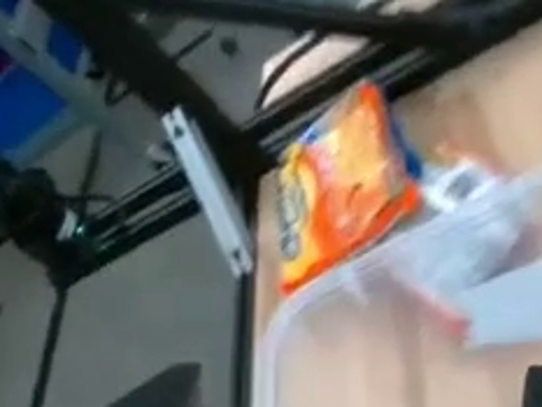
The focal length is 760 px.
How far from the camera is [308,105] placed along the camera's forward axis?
2.311 ft

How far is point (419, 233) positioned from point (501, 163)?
227 mm

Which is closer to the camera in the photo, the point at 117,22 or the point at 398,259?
the point at 398,259

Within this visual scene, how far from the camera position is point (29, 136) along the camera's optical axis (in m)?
2.559

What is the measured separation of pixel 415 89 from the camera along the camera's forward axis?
2.091 ft

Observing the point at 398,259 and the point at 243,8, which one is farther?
the point at 243,8

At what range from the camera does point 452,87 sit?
0.608m

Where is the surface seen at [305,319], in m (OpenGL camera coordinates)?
(0.017, -0.055, -0.350)

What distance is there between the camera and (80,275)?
81.9cm

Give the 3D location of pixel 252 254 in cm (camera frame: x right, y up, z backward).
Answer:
(-1.5, -4.5, -64.7)

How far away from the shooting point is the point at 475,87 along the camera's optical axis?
58.9 cm

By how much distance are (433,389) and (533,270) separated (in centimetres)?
15.3

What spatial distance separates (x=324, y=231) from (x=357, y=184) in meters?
0.038

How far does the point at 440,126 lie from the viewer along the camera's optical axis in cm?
58.8

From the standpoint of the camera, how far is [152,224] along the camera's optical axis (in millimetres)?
769

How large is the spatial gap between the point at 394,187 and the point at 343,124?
0.335 ft

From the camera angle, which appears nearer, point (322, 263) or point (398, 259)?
point (398, 259)

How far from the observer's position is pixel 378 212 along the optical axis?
0.487 metres

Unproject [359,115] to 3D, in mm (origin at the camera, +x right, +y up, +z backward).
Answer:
(67, 65, -575)

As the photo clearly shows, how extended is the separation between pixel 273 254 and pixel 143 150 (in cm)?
208.7

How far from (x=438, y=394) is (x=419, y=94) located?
27.5 centimetres
